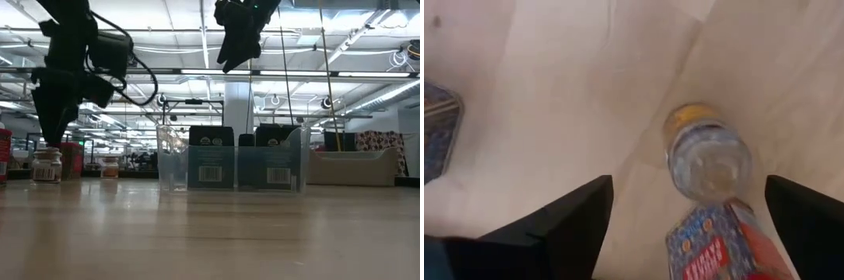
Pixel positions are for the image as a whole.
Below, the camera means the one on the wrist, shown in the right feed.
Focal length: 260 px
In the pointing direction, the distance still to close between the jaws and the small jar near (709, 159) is 1.3 centimeters.
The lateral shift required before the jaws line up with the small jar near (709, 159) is 1.0 centimeters right.
